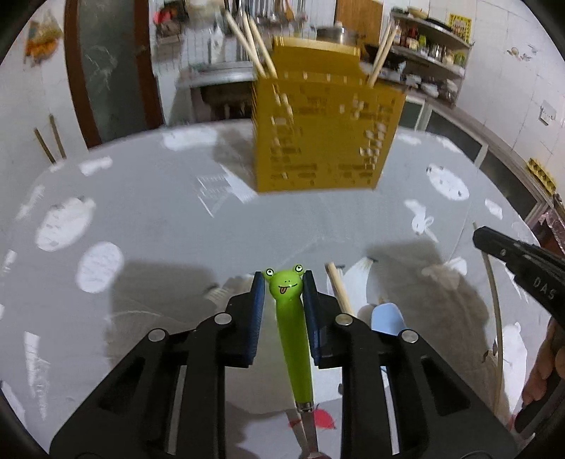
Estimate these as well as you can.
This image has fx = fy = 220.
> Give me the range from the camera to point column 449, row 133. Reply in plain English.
The z-distance from the camera to point column 449, row 133 is 102.9 centimeters.
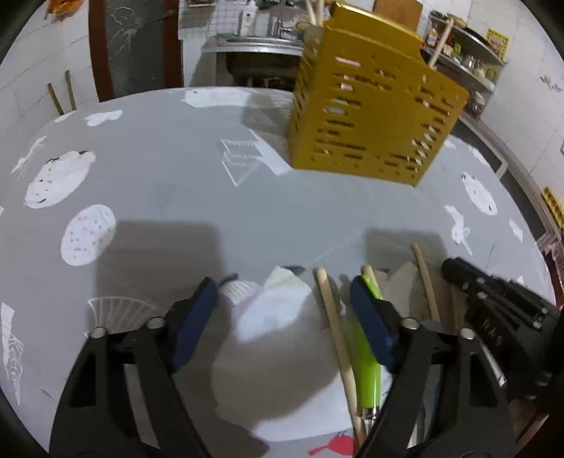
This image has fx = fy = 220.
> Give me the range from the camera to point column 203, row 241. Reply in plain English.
The z-distance from the camera to point column 203, row 241 is 13.6 centimeters.
